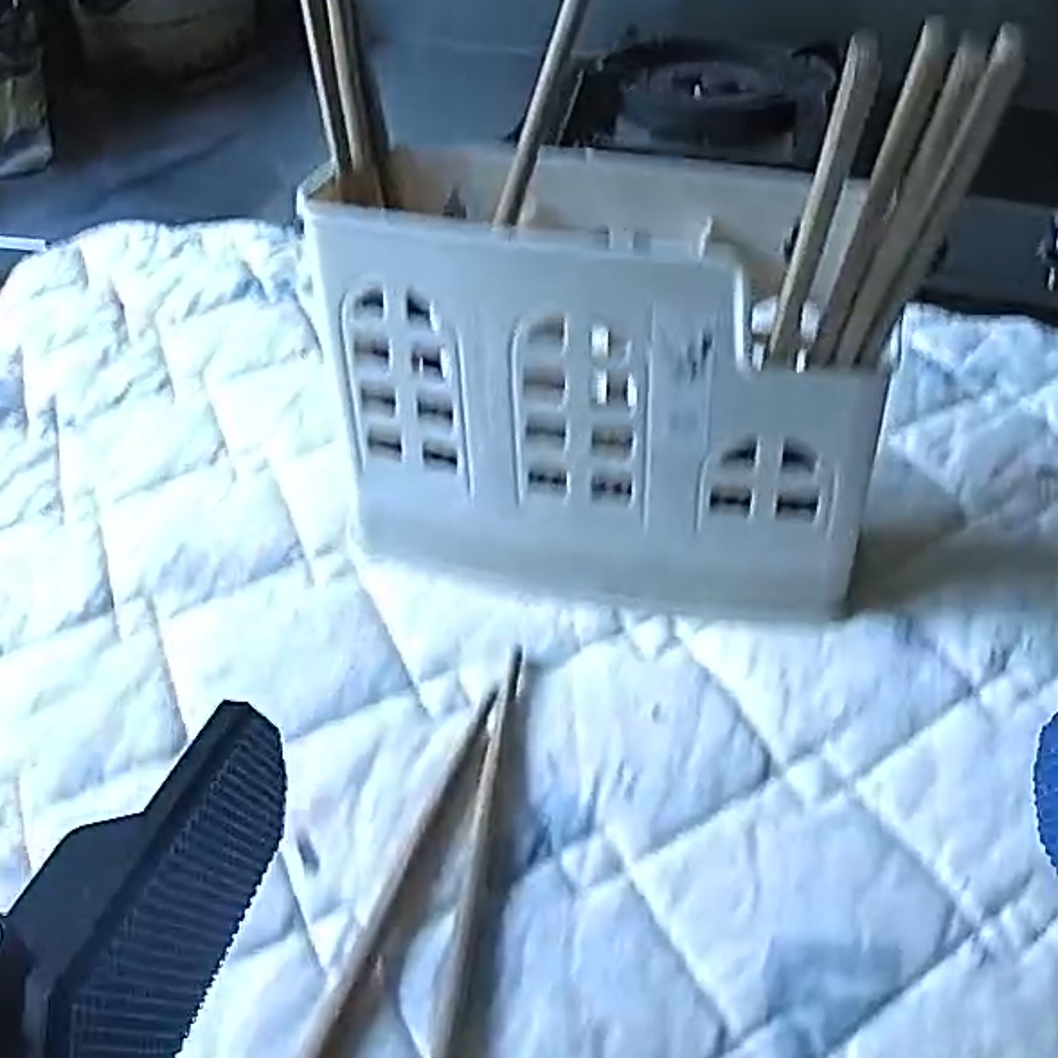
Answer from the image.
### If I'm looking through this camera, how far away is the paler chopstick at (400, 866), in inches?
Around 11.5 in

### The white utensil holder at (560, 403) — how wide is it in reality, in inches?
Around 7.3 in

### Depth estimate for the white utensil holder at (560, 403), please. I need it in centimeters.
Around 35.2 cm

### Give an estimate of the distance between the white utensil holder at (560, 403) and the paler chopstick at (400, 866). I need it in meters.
Around 0.151 m

